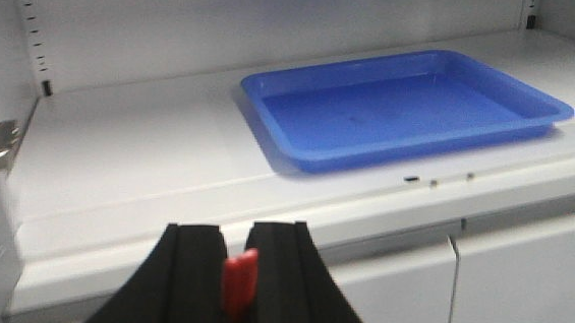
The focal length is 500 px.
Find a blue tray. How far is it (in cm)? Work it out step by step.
Pixel: (338, 116)
Edge pixels: (264, 125), (535, 89)
Apparent size = sqrt((535 - 264)^2 + (125 - 89)^2) = 273 px
Physical size ≈ 32.8 cm
Distance = focal length * physical size / apparent size = 500 * 32.8 / 273 = 60.1 cm
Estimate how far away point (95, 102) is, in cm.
74.5
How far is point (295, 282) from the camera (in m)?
0.097
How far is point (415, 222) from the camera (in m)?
0.476
